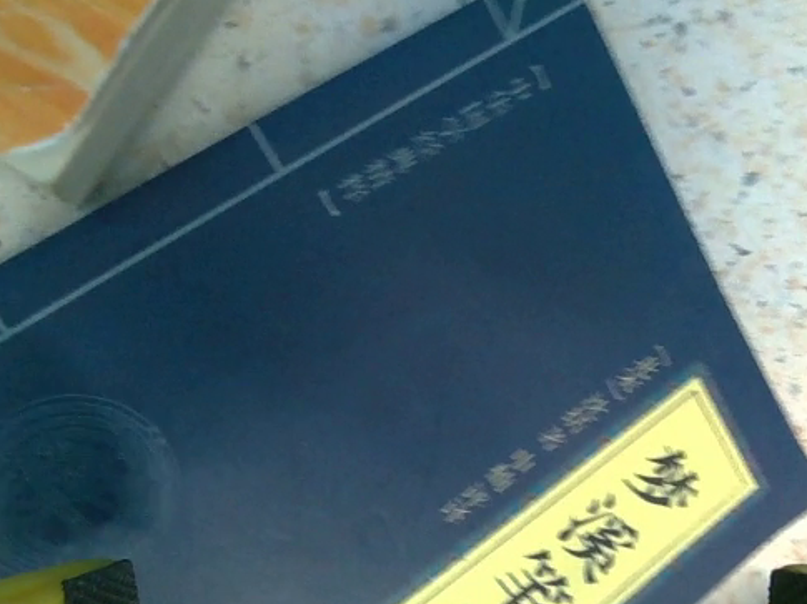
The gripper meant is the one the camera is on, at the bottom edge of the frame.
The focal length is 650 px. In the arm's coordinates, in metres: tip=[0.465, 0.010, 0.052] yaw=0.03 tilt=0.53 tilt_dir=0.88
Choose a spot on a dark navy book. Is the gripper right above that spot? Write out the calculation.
Dark navy book: at (398, 383)
Spot straight below the gripper: (391, 531)
Gap right in the image ≈ 0.002 m
Gap up in the image ≈ 0.028 m
Image right, in the arm's axes = (cos(yaw), sin(yaw)) = (cos(0.03), sin(0.03)) = (1.000, 0.030)
Image up, in the arm's axes = (-sin(yaw), cos(yaw)) = (-0.030, 1.000)
Move = gap right × image right + gap up × image up = 0.002 × (1.000, 0.030) + 0.028 × (-0.030, 1.000) = (0.001, 0.028) m
Goal = tip + move = (0.465, 0.010) + (0.001, 0.028) = (0.466, 0.038) m
Length of the move = √(0.001² + 0.028²) = 0.028 m
Lined up (within 0.02 m)? 0.028 ≥ 0.02, so no
